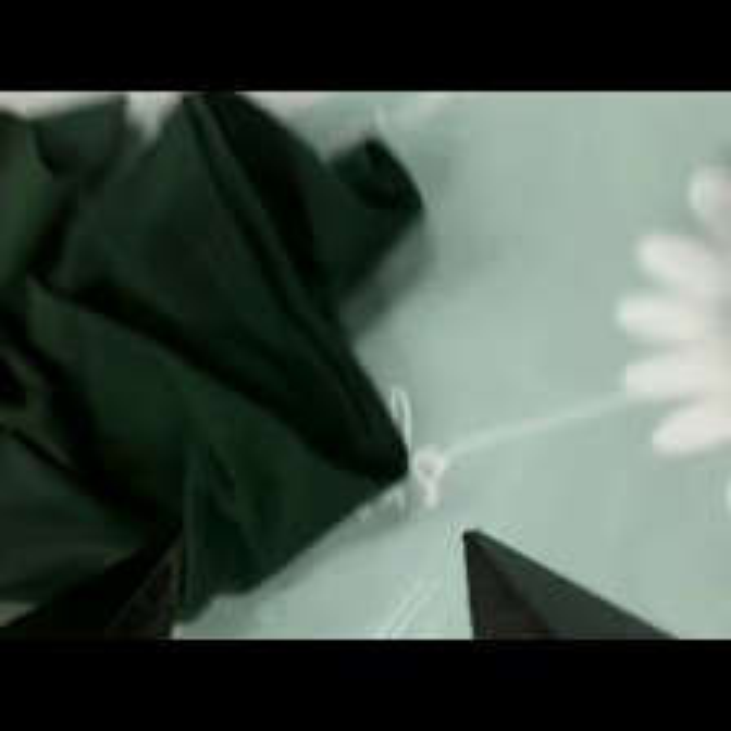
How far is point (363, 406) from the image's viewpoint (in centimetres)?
28.0

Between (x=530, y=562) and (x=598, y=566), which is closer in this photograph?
(x=530, y=562)

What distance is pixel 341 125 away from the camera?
0.876 feet

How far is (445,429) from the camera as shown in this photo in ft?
0.900

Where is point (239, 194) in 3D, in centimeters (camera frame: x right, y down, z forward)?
(-2.8, -7.7, 27.0)

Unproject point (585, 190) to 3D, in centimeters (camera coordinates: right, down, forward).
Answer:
(8.4, -6.8, 23.5)

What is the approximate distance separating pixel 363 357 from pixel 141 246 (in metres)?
0.097

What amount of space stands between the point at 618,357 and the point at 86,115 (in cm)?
22.6

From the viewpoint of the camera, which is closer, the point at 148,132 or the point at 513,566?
the point at 513,566

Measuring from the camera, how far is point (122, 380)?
0.312 meters

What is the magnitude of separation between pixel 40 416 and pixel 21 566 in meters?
0.073

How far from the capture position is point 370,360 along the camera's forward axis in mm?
282

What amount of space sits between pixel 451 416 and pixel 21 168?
0.206 metres

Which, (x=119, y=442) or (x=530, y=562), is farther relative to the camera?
(x=119, y=442)

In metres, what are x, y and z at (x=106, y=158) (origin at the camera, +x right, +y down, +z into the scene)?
(-0.086, -0.101, 0.304)

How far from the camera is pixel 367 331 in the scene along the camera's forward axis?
27.9cm

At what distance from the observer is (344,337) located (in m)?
0.283

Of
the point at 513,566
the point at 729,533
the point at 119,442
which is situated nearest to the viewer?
the point at 513,566

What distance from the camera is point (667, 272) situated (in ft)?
0.749

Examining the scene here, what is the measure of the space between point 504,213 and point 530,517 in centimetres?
10.6

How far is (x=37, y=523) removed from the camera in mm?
333

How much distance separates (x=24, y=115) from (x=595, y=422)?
10.45 inches

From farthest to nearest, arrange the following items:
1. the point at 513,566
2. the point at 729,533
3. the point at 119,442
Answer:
the point at 119,442 → the point at 729,533 → the point at 513,566
